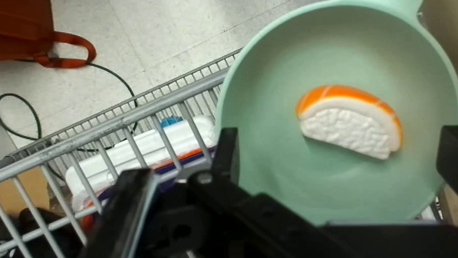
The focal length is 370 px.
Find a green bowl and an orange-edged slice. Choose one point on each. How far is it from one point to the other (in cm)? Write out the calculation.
Green bowl: pixel (380, 36), depth ≈ 18.0 cm
Orange-edged slice: pixel (348, 122), depth ≈ 19.8 cm
Difference in the image plane ≈ 4.5 cm
Depth difference = 19.8 − 18.0 = 1.8 cm
Total distance = √(difference in the image plane² + depth difference²) = √(4.5² + 1.8²) = 4.8 cm
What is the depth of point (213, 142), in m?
0.624
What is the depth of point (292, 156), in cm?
21.2
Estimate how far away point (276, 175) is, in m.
0.209
